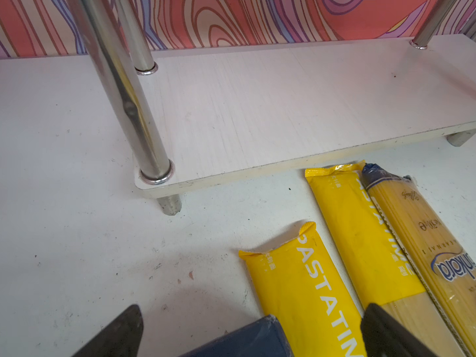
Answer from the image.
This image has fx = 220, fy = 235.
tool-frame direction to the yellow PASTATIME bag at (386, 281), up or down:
down
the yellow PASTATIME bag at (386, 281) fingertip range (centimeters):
17.5
